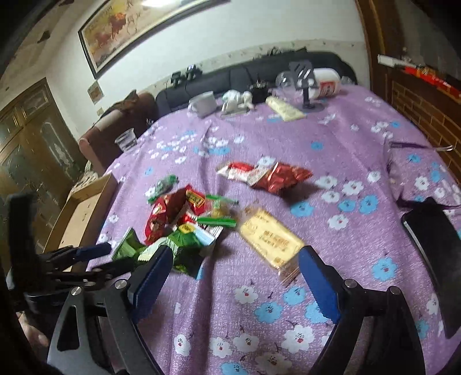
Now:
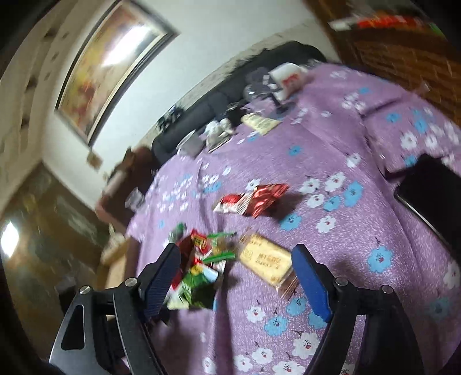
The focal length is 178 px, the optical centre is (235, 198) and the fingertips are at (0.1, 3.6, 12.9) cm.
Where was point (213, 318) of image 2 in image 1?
[195, 288]
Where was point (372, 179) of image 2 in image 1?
[388, 199]
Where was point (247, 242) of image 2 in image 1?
[251, 215]
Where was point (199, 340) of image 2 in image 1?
[172, 311]
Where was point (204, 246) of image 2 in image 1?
[200, 205]
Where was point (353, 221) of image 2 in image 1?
[365, 228]
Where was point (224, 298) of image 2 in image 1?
[210, 268]
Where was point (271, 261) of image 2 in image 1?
[278, 241]
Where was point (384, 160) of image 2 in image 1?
[400, 189]
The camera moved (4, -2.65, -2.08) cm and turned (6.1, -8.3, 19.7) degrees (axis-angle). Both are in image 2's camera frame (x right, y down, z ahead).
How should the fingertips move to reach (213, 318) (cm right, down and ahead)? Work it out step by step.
Same point in image 1: (195, 288)
Lens distortion: too large to triangulate
Estimated depth ≈ 15.7 cm
Right of the camera ≈ -2.4 cm
Down from the camera ≈ 12.8 cm
Offset = (right, down, depth) - fingertips = (-2.4, 12.8, 15.7) - (0.1, 3.6, 12.9) = (-2.5, 9.2, 2.8) cm
Would closing now pinch that exact spot? no
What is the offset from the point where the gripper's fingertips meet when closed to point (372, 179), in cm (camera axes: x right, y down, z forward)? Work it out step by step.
Same point in image 1: (388, 199)
Lens distortion: too large to triangulate
Estimated depth ≈ 13.8 cm
Right of the camera ≈ 13.7 cm
Down from the camera ≈ -1.9 cm
Offset = (right, down, depth) - fingertips = (13.7, -1.9, 13.8) - (0.1, 3.6, 12.9) = (13.6, -5.5, 0.9) cm
Would closing now pinch that exact spot? no
